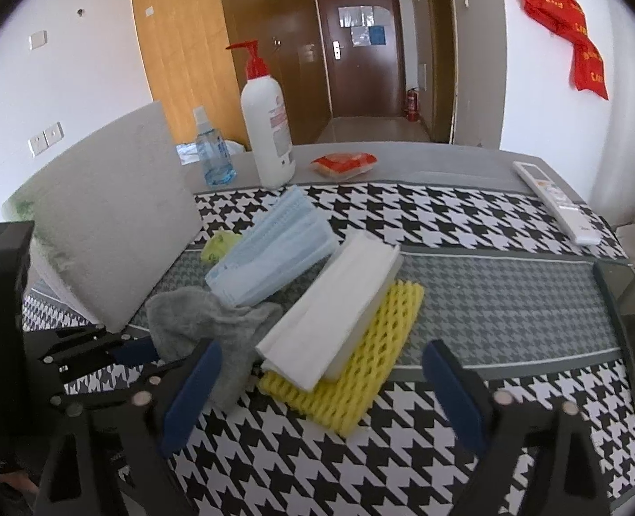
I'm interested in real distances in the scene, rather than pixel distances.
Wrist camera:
Measure pixel column 184, row 433 to pixel column 340, row 373, straight line. Answer: Roughly 9.3 cm.
Please report the distance between the lens and pixel column 272, row 349. Answer: Roughly 13.6 cm.
Please tell me whether pixel column 150, row 284 or pixel column 150, row 99 is farther from the camera. Answer: Pixel column 150, row 99.
Is distance camera to pixel column 340, row 373 smaller than 20 cm? (yes/no) Answer: Yes.
How far away from the viewer does pixel column 441, row 106 sit? Answer: Roughly 211.7 cm.
What distance is pixel column 331, row 106 from the camera at? Answer: Roughly 332.3 cm.
What distance is pixel column 184, row 433 from the camera at? Answer: Roughly 6.6 cm.
How far is pixel column 331, row 106 from pixel column 150, row 284? Answer: Roughly 376.0 cm.
